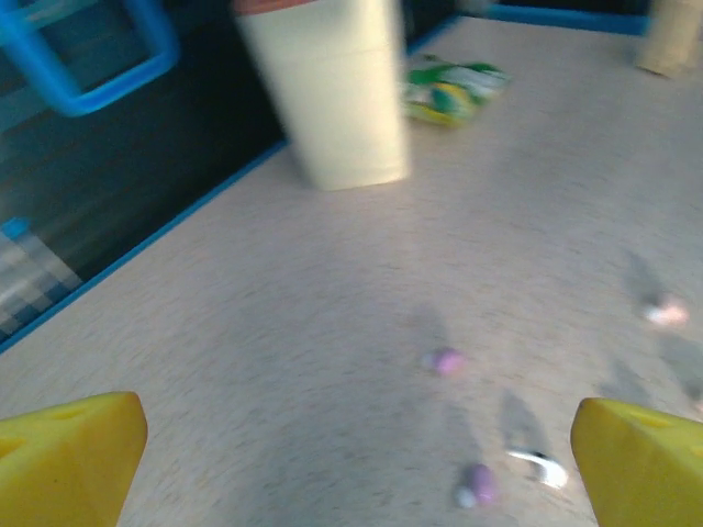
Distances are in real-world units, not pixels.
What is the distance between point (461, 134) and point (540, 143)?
0.296ft

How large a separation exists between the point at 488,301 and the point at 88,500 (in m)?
0.322

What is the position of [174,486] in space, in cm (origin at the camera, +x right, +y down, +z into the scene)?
(-12.9, 16.3, 30.8)

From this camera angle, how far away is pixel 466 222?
41.7cm

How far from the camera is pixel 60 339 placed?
43.3 centimetres

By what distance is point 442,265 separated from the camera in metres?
0.389

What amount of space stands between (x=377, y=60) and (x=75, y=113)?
0.310 meters

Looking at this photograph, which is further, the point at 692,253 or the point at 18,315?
the point at 18,315

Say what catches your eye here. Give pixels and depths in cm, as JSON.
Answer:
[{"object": "lilac earbud", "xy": [477, 483], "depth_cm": 26.7}]

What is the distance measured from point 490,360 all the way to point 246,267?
25.5cm

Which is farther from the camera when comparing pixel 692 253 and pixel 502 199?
pixel 502 199

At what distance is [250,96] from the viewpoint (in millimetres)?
560

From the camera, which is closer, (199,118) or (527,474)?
(527,474)

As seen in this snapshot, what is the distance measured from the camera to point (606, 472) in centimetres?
8.2

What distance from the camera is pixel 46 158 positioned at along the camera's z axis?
42.9cm

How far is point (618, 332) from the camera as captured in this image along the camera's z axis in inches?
12.26

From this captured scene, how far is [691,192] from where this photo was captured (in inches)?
14.98

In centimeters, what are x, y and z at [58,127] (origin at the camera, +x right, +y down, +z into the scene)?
(-29.5, -13.6, 42.6)
